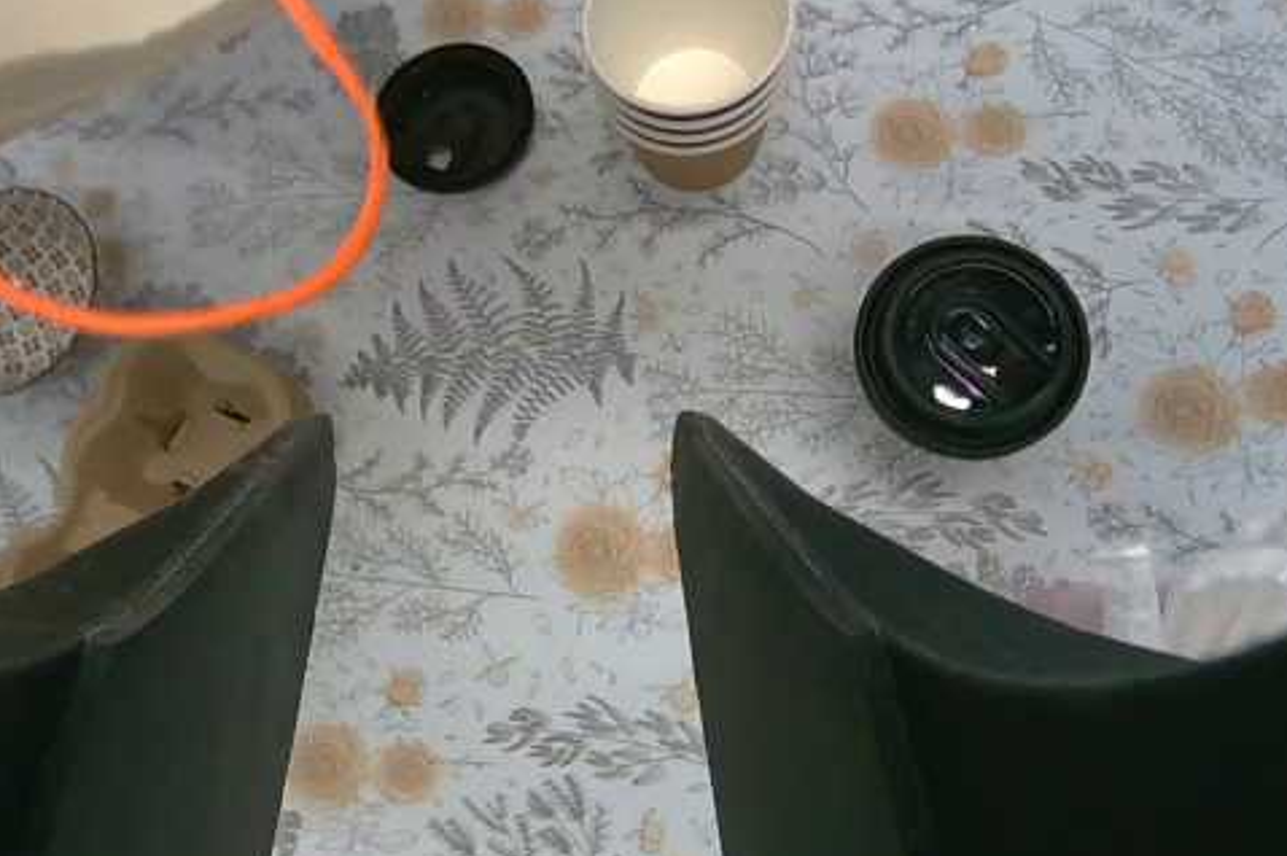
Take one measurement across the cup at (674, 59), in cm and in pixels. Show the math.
Real size ~ 8.2 cm
Opposite edges: (590, 59), (782, 59)
Size in pixels = 782 - 590 = 192 px
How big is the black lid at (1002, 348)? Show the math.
Real size ~ 8.8 cm
Opposite edges: (854, 348), (1089, 348)
Size in pixels = 1089 - 854 = 235 px
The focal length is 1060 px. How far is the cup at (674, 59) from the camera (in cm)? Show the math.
Distance from the camera = focal length * real size / size in pixels = 1060 * 8.2 / 192 = 45.3 cm
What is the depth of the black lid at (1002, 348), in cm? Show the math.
Distance from the camera = focal length * real size / size in pixels = 1060 * 8.8 / 235 = 39.7 cm
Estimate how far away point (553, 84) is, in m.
0.59
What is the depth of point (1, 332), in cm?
56.7
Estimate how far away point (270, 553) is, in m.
0.11
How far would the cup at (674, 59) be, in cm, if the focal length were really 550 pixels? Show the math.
Distance from the camera = focal length * real size / size in pixels = 550 * 8.2 / 192 = 23.5 cm
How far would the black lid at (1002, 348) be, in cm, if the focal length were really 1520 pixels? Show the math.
Distance from the camera = focal length * real size / size in pixels = 1520 * 8.8 / 235 = 56.9 cm
